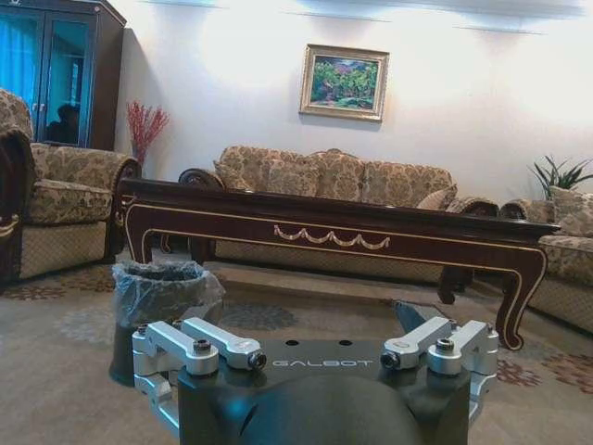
Query: How far is the spot at (434, 125) from where the picture was taken?
[A] 3.42 meters
[B] 1.68 meters
[C] 0.82 meters
[D] 0.41 meters
Result: [A] 3.42 meters
Query: How far is the spot at (15, 411) from where the picture was taken?
[A] 2.23 meters
[B] 0.73 meters
[C] 1.27 meters
[D] 3.92 meters
Result: [B] 0.73 meters
Query: How far is the trash bin at (156, 295) from where the picture was taken?
[A] 0.46 meters
[B] 0.26 meters
[C] 0.83 meters
Result: [C] 0.83 meters
Query: How far is the spot at (139, 27) from where the picture was taken?
[A] 3.53 meters
[B] 6.39 meters
Result: [A] 3.53 meters
Query: How far is the spot at (413, 40) from where the picture was taken?
[A] 3.40 meters
[B] 1.72 meters
Result: [A] 3.40 meters
Query: How far is the spot at (557, 146) from where the picture was taken?
[A] 1.63 meters
[B] 0.79 meters
[C] 3.36 meters
[D] 0.38 meters
Result: [C] 3.36 meters
Query: Guess how far the table at (324, 227) is from the lens.
[A] 1.43 meters
[B] 0.98 meters
Result: [A] 1.43 meters
